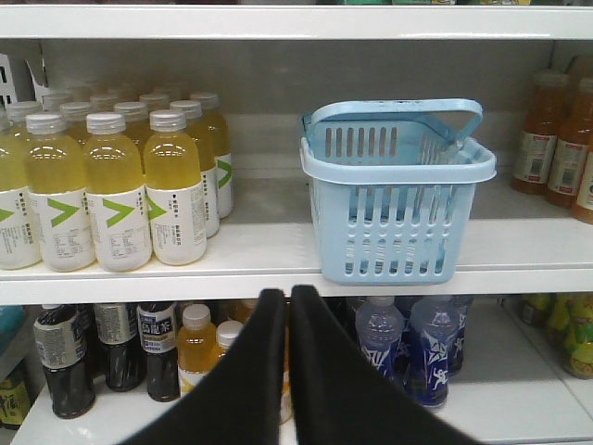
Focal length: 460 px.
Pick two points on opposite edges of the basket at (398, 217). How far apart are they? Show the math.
True span ≈ 20.2 cm
Edge pixels: (396, 101), (400, 283)
Span in the image = √((400 − 396)² + (283 − 101)²) = 182 px
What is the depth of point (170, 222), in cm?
53.2
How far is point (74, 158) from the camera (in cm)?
51.0
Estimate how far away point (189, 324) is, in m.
0.655
